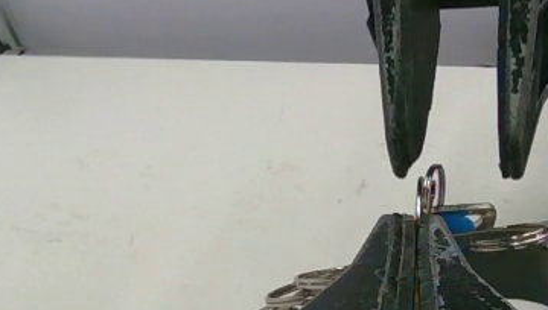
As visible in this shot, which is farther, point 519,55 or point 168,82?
point 168,82

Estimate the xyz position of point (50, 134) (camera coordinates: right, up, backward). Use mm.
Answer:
(-213, 21, -713)

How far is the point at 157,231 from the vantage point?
575 millimetres

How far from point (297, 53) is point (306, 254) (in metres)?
0.352

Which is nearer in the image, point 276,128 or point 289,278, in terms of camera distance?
point 289,278

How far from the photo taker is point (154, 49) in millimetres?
878

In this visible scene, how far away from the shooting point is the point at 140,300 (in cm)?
52.3

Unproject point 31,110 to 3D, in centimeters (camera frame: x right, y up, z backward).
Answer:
(-24.5, 4.7, -75.5)

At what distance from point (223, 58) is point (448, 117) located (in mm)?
336

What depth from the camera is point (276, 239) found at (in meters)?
0.542

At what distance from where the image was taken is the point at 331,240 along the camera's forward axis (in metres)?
0.529

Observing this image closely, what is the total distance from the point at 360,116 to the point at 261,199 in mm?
137

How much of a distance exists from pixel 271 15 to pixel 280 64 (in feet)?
0.268

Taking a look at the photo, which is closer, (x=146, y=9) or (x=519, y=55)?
(x=519, y=55)

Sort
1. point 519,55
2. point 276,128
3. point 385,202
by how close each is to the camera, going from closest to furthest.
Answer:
point 519,55, point 385,202, point 276,128

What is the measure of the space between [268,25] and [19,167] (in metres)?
0.307

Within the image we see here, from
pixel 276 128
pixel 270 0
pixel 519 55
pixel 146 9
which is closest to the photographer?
pixel 519 55

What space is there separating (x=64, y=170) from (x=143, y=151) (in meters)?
0.071

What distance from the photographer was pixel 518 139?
140 mm

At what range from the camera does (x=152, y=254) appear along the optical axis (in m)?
0.558

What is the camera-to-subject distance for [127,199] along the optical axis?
614 mm

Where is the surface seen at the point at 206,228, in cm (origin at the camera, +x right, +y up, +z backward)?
(-5.2, -6.0, -56.8)

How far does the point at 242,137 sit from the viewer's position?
65.3 centimetres
